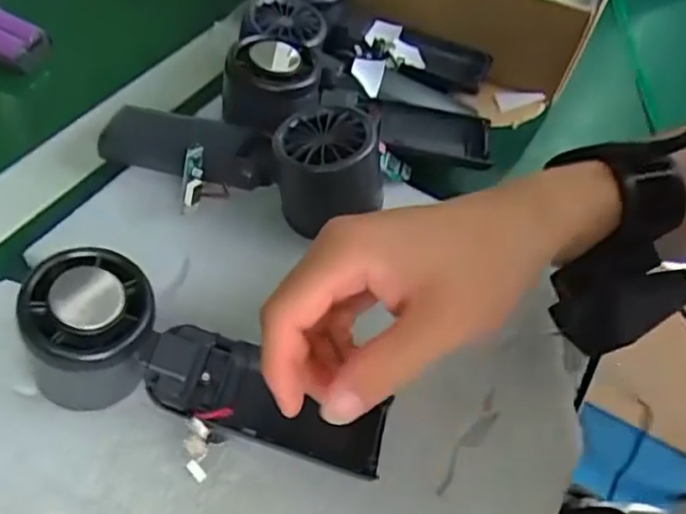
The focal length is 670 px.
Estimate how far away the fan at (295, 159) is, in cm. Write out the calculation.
Opposite edges: (99, 153), (378, 157)
Real span: about 15.7 cm
Apparent span = sqrt((378 - 99)^2 + (157 - 153)^2) = 279 px
Depth = focal length * real span / apparent span = 670 * 15.7 / 279 = 37.7 cm
